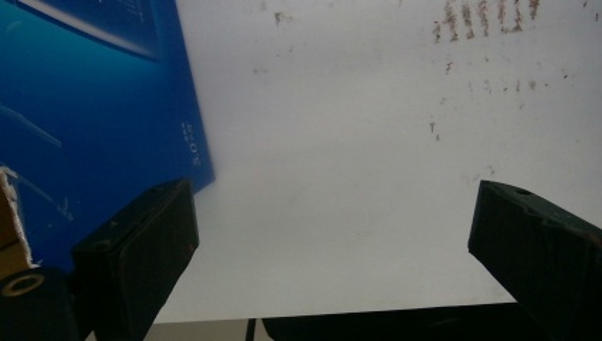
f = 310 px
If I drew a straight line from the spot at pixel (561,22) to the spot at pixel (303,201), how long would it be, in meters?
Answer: About 0.229 m
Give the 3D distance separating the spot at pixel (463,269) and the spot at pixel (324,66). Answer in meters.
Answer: About 0.208 m
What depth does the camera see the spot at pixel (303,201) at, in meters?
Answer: About 0.262 m
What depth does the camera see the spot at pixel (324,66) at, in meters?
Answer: About 0.236 m
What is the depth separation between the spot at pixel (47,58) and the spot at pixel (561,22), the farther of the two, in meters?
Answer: About 0.100 m
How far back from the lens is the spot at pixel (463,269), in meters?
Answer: About 0.265 m
